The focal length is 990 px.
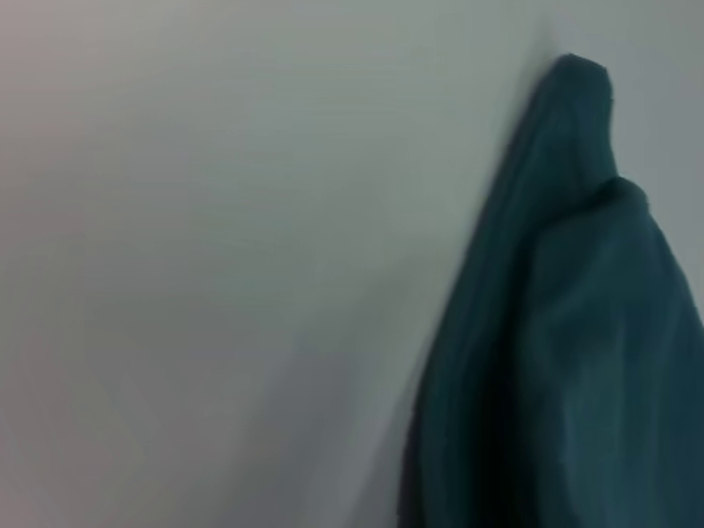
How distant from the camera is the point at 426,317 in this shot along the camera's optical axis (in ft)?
0.71

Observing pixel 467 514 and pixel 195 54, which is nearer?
pixel 195 54

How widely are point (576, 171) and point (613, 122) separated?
62 millimetres

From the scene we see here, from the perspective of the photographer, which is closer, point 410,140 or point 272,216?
point 272,216

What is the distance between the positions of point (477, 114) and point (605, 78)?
0.251ft

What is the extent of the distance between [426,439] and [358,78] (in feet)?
0.25

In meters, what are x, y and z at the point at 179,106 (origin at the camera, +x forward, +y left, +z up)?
(0.156, 0.027, 0.025)

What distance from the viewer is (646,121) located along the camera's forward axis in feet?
1.22

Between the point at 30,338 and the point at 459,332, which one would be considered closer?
the point at 30,338

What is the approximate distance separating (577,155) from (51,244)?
0.19 metres

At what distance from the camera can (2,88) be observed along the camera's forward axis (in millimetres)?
129

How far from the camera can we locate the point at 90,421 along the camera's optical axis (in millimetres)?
138

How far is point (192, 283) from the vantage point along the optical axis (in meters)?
0.16

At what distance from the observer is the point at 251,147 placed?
17.0 centimetres

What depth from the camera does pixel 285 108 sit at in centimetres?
17.9

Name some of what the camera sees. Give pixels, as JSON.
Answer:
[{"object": "shirt", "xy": [592, 393]}]

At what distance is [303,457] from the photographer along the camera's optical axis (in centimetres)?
17.7

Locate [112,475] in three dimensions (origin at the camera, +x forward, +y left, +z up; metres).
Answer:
(0.140, 0.033, -0.029)
